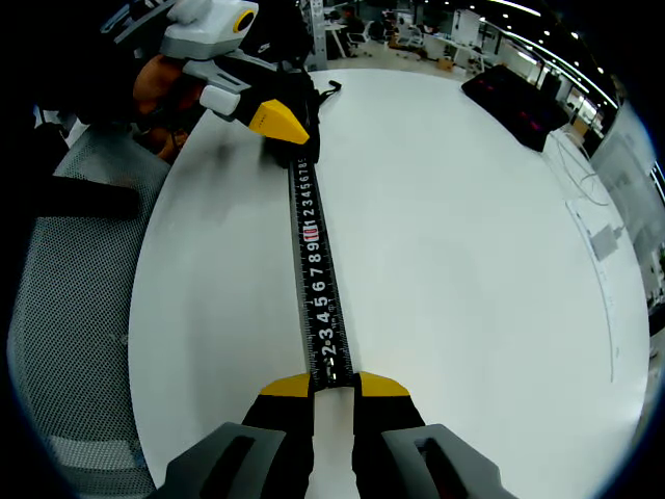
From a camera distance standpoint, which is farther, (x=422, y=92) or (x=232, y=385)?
(x=422, y=92)

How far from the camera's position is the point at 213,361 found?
129mm

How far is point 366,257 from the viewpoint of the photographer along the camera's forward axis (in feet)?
0.502

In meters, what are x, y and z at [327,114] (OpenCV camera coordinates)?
(-0.009, -0.192, 0.236)

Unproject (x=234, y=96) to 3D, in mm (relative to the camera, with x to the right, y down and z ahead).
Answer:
(-81, -135, 125)

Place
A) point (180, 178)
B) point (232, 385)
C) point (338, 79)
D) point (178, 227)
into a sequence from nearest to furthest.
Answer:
point (232, 385) → point (178, 227) → point (180, 178) → point (338, 79)

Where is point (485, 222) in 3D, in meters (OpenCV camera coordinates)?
(0.134, -0.036, 0.160)

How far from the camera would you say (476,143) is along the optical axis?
20.5 centimetres

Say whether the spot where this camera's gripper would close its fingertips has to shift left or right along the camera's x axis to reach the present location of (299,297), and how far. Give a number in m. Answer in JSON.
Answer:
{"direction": "left", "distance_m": 0.028}

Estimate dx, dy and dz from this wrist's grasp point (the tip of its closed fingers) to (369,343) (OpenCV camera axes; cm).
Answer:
(1.7, -1.2, 0.5)

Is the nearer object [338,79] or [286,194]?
[286,194]

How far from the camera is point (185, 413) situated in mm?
111

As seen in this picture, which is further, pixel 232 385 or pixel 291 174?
pixel 291 174

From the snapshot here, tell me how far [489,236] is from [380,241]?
0.100 m

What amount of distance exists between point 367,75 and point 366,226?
0.374m

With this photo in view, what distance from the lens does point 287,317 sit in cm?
14.1

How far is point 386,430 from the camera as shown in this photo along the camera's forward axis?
58 mm

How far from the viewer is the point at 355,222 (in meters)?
0.165

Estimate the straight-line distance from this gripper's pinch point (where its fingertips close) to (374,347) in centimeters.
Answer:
2.3

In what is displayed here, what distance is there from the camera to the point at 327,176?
18.8 cm

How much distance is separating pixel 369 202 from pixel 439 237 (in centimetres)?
6.2

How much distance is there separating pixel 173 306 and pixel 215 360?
64 millimetres

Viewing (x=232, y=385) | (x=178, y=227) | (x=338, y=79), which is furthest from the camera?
(x=338, y=79)

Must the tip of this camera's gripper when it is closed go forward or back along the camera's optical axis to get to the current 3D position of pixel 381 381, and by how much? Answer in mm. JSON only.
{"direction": "back", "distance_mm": 34}

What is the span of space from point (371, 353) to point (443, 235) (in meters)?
0.104

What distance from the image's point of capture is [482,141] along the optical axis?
0.208m

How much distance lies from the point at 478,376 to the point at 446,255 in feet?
0.307
